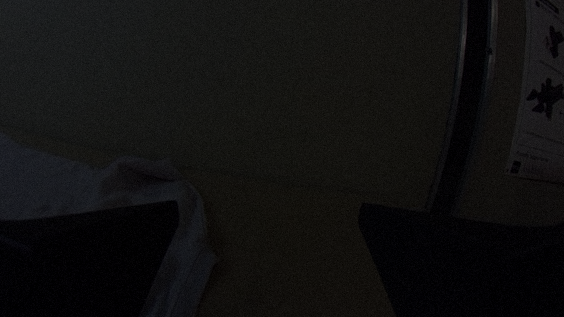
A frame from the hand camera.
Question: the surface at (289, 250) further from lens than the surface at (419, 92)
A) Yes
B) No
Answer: B

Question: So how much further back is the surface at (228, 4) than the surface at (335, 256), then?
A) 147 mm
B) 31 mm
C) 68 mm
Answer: A

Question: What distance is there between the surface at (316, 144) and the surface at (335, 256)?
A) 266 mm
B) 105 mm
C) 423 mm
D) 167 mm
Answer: A

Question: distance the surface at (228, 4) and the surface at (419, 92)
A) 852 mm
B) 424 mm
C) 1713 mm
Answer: B

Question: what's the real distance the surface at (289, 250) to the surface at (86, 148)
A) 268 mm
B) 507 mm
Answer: B

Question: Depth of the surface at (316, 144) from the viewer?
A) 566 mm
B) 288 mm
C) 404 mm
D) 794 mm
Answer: A

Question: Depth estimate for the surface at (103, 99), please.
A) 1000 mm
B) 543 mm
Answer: B

